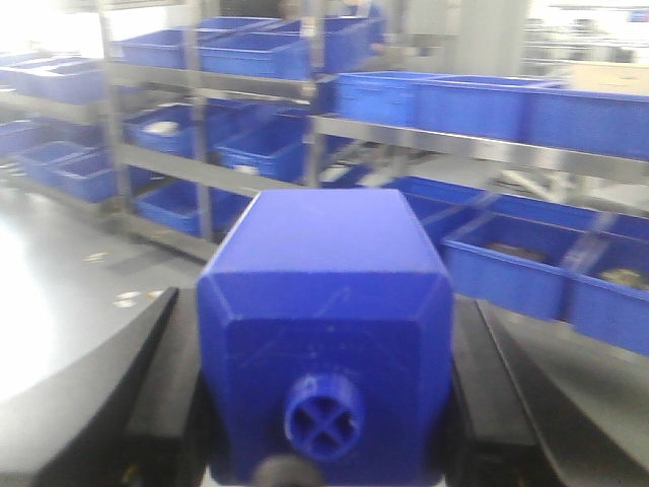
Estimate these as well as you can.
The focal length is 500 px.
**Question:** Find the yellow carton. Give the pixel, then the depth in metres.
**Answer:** not in this picture

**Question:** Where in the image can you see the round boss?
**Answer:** x=322, y=416

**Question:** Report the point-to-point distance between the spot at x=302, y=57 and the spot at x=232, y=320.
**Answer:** 1.91 meters

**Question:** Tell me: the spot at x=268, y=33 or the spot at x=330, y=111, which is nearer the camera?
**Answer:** the spot at x=330, y=111

